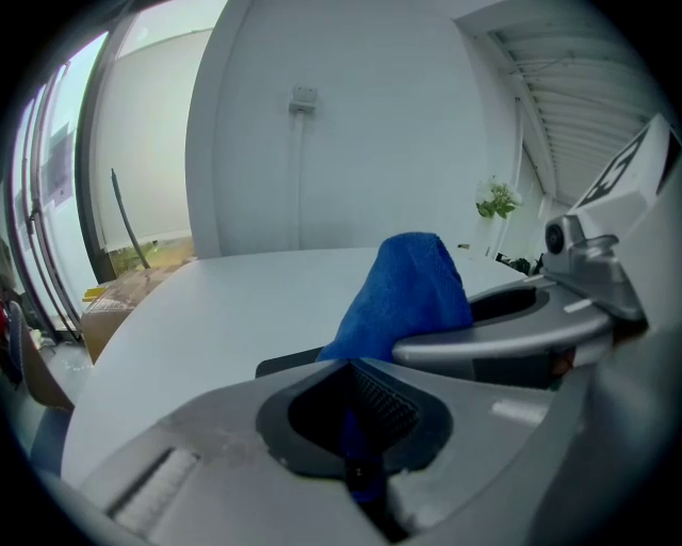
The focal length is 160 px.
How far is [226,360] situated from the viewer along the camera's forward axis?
5.30 inches

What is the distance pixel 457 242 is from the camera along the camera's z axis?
94.6cm

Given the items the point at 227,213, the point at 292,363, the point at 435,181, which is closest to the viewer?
the point at 292,363

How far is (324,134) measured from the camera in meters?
0.444

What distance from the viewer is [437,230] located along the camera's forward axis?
0.825m

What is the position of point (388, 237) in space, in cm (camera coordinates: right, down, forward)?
(19.8, -18.1, 71.9)

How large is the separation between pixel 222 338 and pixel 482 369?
0.768 feet

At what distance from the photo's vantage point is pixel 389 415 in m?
0.061

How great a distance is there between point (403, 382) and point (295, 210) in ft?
1.895

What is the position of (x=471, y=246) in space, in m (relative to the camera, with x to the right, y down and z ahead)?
(0.498, -0.116, 0.536)

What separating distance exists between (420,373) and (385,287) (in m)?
0.056

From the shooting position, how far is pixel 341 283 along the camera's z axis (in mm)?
305

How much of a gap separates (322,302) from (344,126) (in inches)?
24.09

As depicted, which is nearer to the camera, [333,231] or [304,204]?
[304,204]

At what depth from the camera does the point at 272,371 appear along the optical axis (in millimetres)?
119

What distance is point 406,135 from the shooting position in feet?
1.753

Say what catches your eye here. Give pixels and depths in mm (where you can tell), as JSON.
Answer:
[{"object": "potted plant", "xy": [497, 199]}, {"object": "cloth", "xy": [411, 287], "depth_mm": 86}]

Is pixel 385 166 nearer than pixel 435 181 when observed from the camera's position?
Yes
